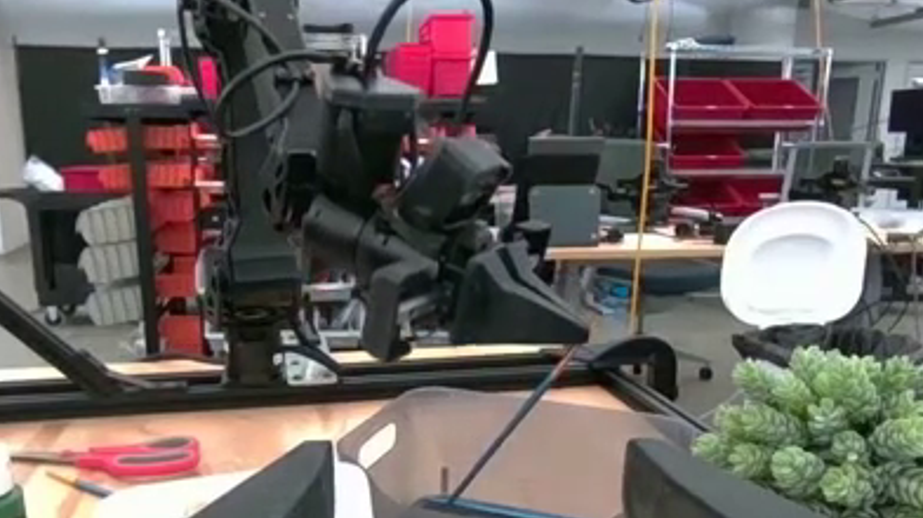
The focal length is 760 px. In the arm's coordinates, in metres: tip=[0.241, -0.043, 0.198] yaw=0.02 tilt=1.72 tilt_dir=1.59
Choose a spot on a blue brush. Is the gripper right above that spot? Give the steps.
Blue brush: pixel (519, 516)
Where the gripper would land: below the picture
Offset right in the picture ~ 0.065 m
Offset up in the picture ~ 0.370 m
Picture right, in the arm's axes = (cos(yaw), sin(yaw)) = (cos(0.02), sin(0.02)) = (1.000, 0.020)
Picture up, in the arm's axes = (-sin(yaw), cos(yaw)) = (-0.020, 1.000)
Move = offset right * picture right + offset up * picture up = 0.065 * (1.000, 0.020) + 0.370 * (-0.020, 1.000) = (0.058, 0.371) m
New position = tip + move = (0.241, -0.043) + (0.058, 0.371) = (0.299, 0.328) m
Length of the move = sqrt(0.058**2 + 0.371**2) = 0.376 m
Lined up (within 0.02 m)? 0.376 >= 0.02, so no
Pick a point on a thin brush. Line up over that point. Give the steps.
Thin brush: pixel (523, 413)
Where the gripper would land: below the picture
Offset right in the picture ~ 0.070 m
Offset up in the picture ~ 0.389 m
Picture right, in the arm's axes = (cos(yaw), sin(yaw)) = (cos(0.02), sin(0.02)) = (1.000, 0.020)
Picture up, in the arm's axes = (-sin(yaw), cos(yaw)) = (-0.020, 1.000)
Move = offset right * picture right + offset up * picture up = 0.070 * (1.000, 0.020) + 0.389 * (-0.020, 1.000) = (0.062, 0.390) m
New position = tip + move = (0.241, -0.043) + (0.062, 0.390) = (0.303, 0.347) m
Length of the move = sqrt(0.062**2 + 0.390**2) = 0.395 m
Lined up before the move (within 0.02 m)? 0.395 >= 0.02, so no
